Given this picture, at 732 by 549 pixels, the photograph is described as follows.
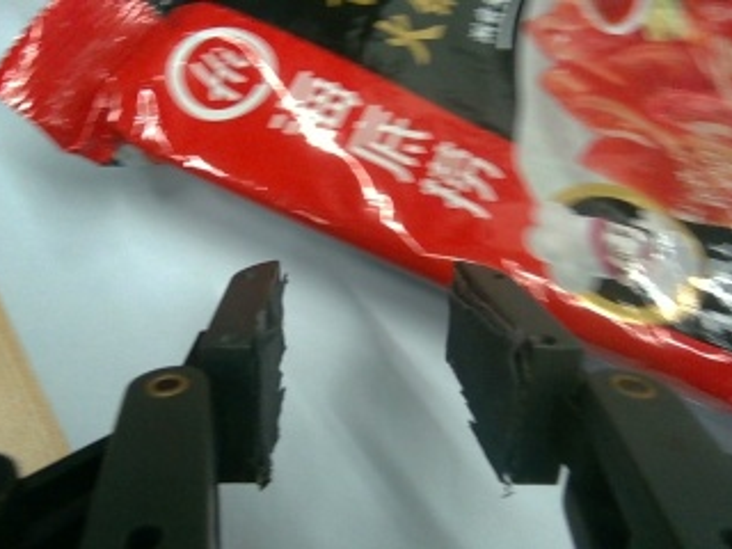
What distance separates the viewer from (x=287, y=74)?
0.13 meters

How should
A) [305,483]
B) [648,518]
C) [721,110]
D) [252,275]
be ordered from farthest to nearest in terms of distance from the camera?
[721,110], [305,483], [252,275], [648,518]

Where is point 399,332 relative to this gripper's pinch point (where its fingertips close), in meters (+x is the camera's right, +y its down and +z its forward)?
(0.010, 0.010, 0.030)

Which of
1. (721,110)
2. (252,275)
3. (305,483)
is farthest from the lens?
(721,110)

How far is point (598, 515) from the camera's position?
0.07 metres

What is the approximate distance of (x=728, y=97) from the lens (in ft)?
0.49

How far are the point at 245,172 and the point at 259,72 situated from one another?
28 mm

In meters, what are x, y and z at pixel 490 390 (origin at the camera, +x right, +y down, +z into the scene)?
(0.020, 0.019, 0.083)

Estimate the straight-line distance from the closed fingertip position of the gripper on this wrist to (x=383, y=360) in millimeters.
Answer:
32

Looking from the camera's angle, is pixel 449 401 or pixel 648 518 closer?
pixel 648 518

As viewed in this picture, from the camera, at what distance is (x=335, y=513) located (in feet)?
0.40

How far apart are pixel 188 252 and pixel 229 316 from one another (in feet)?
0.24

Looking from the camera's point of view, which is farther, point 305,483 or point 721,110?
point 721,110

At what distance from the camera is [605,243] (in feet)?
0.41

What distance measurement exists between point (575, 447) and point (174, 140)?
111mm

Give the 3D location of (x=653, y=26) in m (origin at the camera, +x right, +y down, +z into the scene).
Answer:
(0.085, -0.074, 0.156)

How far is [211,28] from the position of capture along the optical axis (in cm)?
13.0

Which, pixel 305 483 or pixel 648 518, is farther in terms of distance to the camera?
pixel 305 483

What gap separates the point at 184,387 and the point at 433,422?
8.4 centimetres

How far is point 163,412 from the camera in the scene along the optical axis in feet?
0.19

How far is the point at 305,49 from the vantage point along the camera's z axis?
0.435 ft

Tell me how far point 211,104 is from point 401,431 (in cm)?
9.9

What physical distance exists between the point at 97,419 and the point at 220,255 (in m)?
0.06

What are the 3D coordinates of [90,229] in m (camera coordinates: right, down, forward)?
(-0.084, -0.014, 0.144)

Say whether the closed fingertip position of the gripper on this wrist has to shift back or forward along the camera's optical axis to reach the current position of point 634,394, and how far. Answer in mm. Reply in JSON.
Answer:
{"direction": "back", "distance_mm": 45}

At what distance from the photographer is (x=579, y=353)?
71 millimetres

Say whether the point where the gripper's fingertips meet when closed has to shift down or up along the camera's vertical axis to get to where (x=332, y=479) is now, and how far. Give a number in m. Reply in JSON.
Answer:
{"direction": "down", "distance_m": 0.045}
